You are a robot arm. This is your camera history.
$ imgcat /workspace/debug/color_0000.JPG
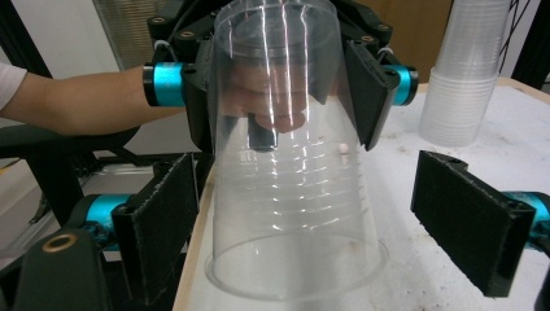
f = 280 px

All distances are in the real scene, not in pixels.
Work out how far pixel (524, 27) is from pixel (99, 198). about 150.4 centimetres
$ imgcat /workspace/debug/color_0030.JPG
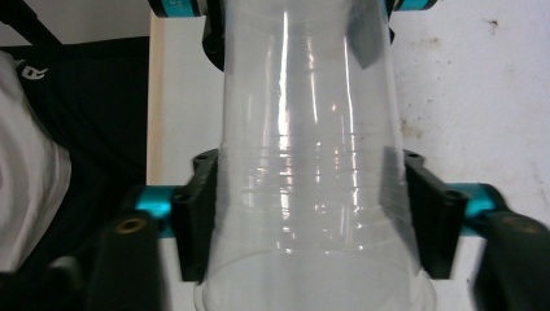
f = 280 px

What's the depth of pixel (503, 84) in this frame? about 20.8 centimetres
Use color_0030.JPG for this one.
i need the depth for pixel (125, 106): about 34.0 centimetres
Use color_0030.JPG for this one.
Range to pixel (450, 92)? about 20.7 centimetres
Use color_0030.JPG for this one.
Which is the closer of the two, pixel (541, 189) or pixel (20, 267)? pixel (541, 189)
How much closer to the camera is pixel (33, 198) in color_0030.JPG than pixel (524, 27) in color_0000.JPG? 77.1 centimetres
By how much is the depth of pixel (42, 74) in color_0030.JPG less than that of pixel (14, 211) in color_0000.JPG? 99.5 centimetres
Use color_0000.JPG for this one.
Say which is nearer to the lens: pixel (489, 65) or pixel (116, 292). pixel (489, 65)
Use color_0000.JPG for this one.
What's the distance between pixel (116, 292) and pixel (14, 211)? about 142.4 centimetres
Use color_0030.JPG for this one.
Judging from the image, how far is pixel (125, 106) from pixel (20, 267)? about 20.6 centimetres
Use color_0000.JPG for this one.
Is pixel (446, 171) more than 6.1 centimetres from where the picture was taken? yes
